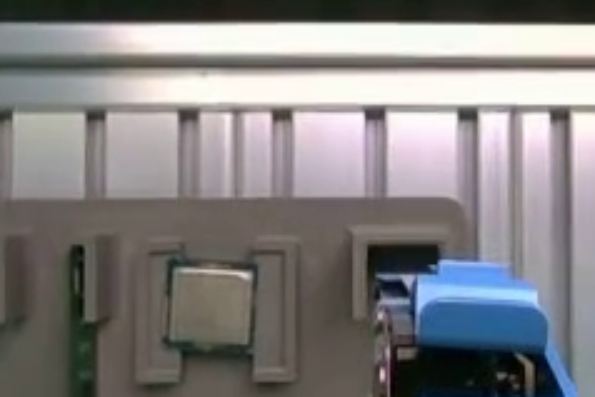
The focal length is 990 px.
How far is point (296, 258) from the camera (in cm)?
40.6
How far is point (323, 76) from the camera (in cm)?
42.4
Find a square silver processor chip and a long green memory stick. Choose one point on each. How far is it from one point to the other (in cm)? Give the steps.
Square silver processor chip: at (206, 315), depth ~ 39.9 cm
Long green memory stick: at (83, 333), depth ~ 39.5 cm
Difference across the image ~ 4.9 cm
Depth difference = 39.9 - 39.5 = 0.4 cm
Total distance = sqrt(difference across the image**2 + depth difference**2) = sqrt(4.9**2 + 0.4**2) = 4.9 cm
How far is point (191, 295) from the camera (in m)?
0.399
